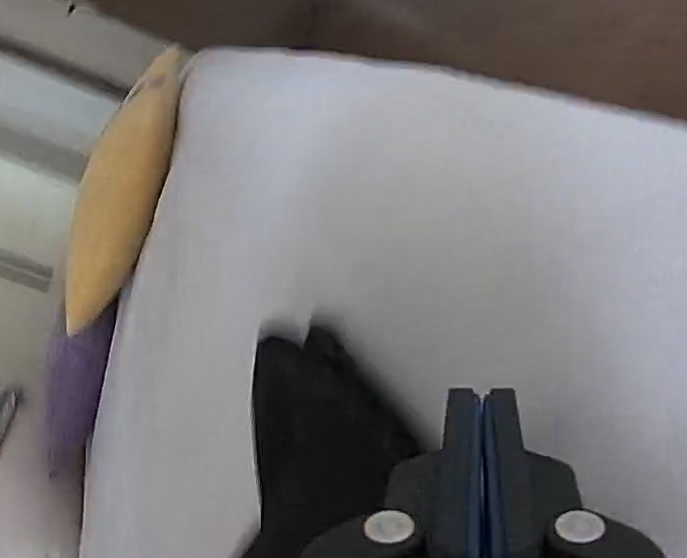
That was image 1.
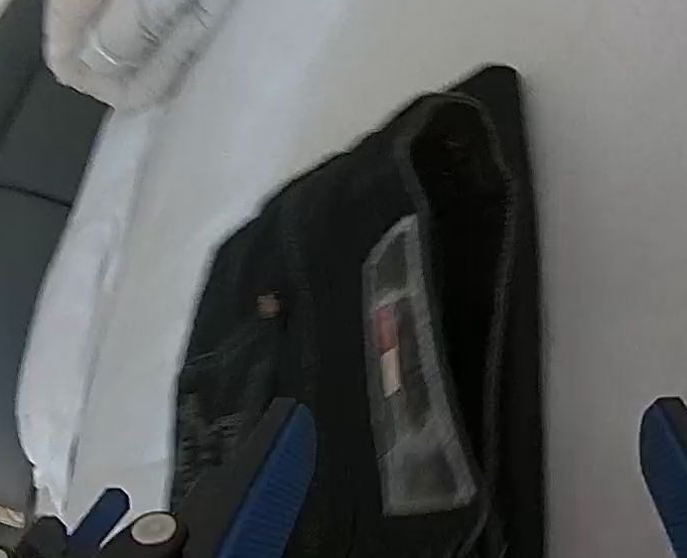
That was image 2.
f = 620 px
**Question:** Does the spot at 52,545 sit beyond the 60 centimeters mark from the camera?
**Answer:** no

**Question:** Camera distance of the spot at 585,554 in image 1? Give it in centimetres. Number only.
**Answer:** 7.3

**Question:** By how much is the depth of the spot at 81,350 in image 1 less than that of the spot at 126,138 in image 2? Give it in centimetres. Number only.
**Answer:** 53.4

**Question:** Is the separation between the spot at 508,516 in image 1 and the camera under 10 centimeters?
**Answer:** yes

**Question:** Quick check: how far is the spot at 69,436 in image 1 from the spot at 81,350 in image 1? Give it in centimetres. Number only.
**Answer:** 21.1

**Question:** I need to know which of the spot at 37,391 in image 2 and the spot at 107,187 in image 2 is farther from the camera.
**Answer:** spot at 107,187 in image 2

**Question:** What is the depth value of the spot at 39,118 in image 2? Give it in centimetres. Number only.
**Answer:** 202.6

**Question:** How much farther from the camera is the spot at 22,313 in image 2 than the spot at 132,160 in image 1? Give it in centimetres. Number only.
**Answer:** 65.0

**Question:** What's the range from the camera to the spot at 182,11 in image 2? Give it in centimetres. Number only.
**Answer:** 125.2

